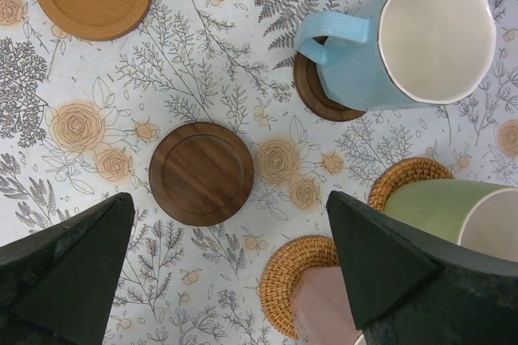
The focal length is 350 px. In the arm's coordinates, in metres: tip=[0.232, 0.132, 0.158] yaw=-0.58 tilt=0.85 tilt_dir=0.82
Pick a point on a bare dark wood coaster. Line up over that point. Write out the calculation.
Bare dark wood coaster: pixel (202, 169)
Spot straight below the gripper: (200, 172)
Error right in the picture ≈ 0.002 m
Error up in the picture ≈ 0.002 m
Picture right, in the arm's axes = (cos(yaw), sin(yaw)) = (cos(-0.58), sin(-0.58)) = (0.836, -0.548)
Picture up, in the arm's axes = (-sin(yaw), cos(yaw)) = (0.548, 0.836)
Move = error right * picture right + error up * picture up = 0.002 * (0.836, -0.548) + 0.002 * (0.548, 0.836) = (0.003, 0.001) m
New position = tip + move = (0.232, 0.132) + (0.003, 0.001) = (0.235, 0.133) m
Length of the move = sqrt(0.003^2 + 0.001^2) = 0.003 m
Lined up already (within 0.02 m)? 0.003 < 0.02, so yes
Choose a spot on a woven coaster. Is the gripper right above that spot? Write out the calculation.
Woven coaster: pixel (309, 252)
Spot straight below the gripper: (200, 172)
Error right in the picture ≈ 0.101 m
Error up in the picture ≈ -0.078 m
Picture right, in the arm's axes = (cos(yaw), sin(yaw)) = (cos(-0.58), sin(-0.58)) = (0.836, -0.548)
Picture up, in the arm's axes = (-sin(yaw), cos(yaw)) = (0.548, 0.836)
Move = error right * picture right + error up * picture up = 0.101 * (0.836, -0.548) + (-0.078) * (0.548, 0.836) = (0.042, -0.121) m
New position = tip + move = (0.232, 0.132) + (0.042, -0.121) = (0.274, 0.011) m
Length of the move = sqrt(0.042^2 + (-0.121)^2) = 0.128 m
Lined up (within 0.02 m)? 0.128 >= 0.02, so no
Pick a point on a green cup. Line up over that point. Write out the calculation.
Green cup: pixel (488, 217)
Spot straight below the gripper: (200, 172)
Error right in the picture ≈ 0.229 m
Error up in the picture ≈ -0.038 m
Picture right, in the arm's axes = (cos(yaw), sin(yaw)) = (cos(-0.58), sin(-0.58)) = (0.836, -0.548)
Picture up, in the arm's axes = (-sin(yaw), cos(yaw)) = (0.548, 0.836)
Move = error right * picture right + error up * picture up = 0.229 * (0.836, -0.548) + (-0.038) * (0.548, 0.836) = (0.171, -0.157) m
New position = tip + move = (0.232, 0.132) + (0.171, -0.157) = (0.403, -0.025) m
Length of the move = sqrt(0.171^2 + (-0.157)^2) = 0.232 m
Lined up already (within 0.02 m)? 0.232 >= 0.02, so no
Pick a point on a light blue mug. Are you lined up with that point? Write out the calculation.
Light blue mug: pixel (403, 57)
Spot straight below the gripper: (200, 172)
Error right in the picture ≈ 0.153 m
Error up in the picture ≈ 0.089 m
Picture right, in the arm's axes = (cos(yaw), sin(yaw)) = (cos(-0.58), sin(-0.58)) = (0.836, -0.548)
Picture up, in the arm's axes = (-sin(yaw), cos(yaw)) = (0.548, 0.836)
Move = error right * picture right + error up * picture up = 0.153 * (0.836, -0.548) + 0.089 * (0.548, 0.836) = (0.177, -0.009) m
New position = tip + move = (0.232, 0.132) + (0.177, -0.009) = (0.409, 0.123) m
Length of the move = sqrt(0.177^2 + (-0.009)^2) = 0.177 m
Lined up (within 0.02 m)? 0.177 >= 0.02, so no
